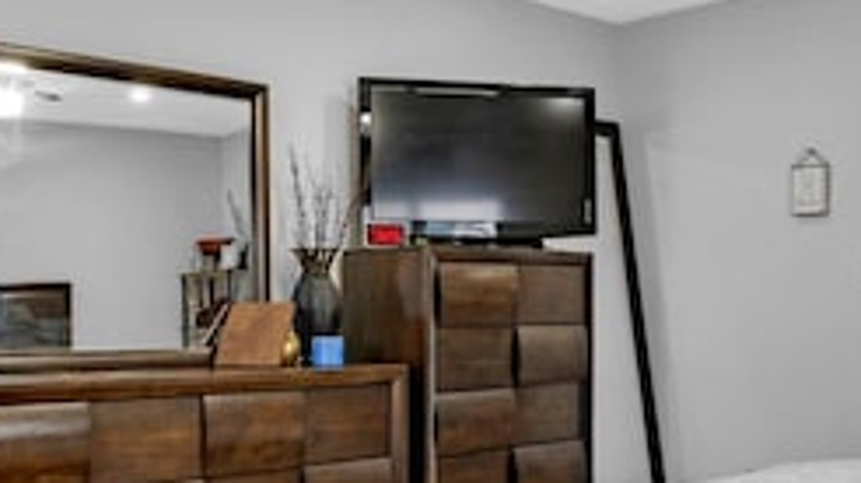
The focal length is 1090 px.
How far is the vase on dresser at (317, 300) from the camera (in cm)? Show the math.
Endpoints: (303, 247), (307, 354)
Real size ≈ 34.6 cm
Size in the image = √((307 - 303)² + (354 - 247)²) = 107 px
Distance = focal length · real size / size in the image = 1090 · 34.6 / 107 = 352.5 cm
